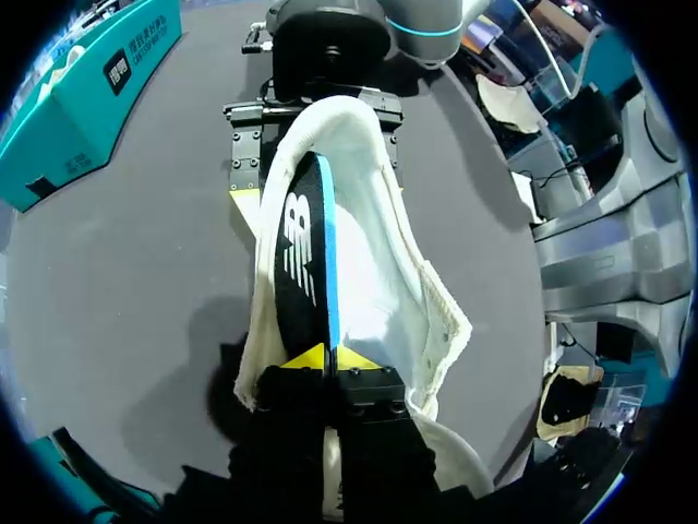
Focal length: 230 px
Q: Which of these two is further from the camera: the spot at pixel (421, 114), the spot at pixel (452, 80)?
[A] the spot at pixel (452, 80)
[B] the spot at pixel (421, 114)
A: A
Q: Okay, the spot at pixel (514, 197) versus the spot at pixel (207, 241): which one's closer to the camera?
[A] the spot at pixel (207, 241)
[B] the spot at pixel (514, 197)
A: A
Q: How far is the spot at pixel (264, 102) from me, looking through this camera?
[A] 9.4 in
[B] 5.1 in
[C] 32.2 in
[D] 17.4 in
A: B
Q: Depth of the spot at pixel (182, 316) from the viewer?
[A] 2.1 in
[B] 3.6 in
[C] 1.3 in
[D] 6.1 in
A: D
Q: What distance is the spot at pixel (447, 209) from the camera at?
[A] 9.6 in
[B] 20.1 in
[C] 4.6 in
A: A
